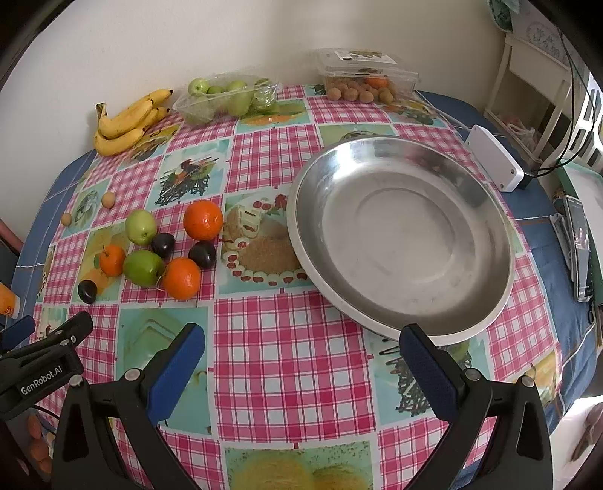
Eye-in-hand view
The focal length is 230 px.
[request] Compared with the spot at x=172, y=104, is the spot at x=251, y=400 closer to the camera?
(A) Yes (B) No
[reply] A
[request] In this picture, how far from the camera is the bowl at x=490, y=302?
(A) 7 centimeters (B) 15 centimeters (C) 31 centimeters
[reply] B
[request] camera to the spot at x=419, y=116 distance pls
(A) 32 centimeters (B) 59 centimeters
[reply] A
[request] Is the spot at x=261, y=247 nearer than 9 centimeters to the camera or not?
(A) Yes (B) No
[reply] B
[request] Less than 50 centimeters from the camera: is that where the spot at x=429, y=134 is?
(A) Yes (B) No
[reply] A
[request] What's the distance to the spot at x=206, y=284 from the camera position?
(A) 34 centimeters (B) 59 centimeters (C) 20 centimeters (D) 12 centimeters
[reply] C
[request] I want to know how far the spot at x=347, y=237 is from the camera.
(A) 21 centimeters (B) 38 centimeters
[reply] A
